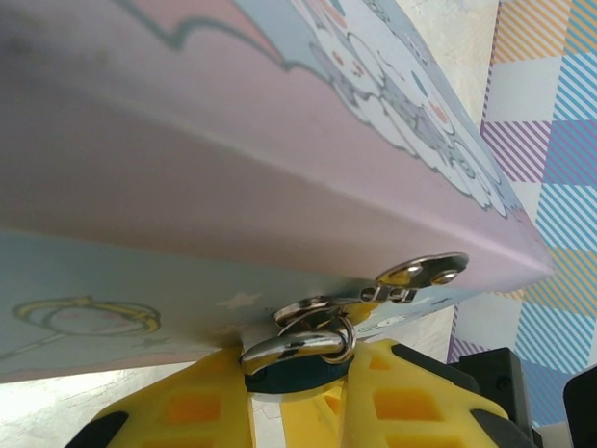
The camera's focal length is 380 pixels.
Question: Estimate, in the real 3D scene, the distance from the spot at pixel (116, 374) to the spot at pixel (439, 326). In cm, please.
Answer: I'd say 45 cm.

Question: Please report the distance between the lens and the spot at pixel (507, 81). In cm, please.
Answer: Approximately 57 cm.

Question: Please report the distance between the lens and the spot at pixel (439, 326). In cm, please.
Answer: Around 52 cm.

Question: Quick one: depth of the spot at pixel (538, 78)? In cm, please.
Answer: Close to 55 cm.

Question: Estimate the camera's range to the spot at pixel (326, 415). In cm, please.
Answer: I'd say 11 cm.

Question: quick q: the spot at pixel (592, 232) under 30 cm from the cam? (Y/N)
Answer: N

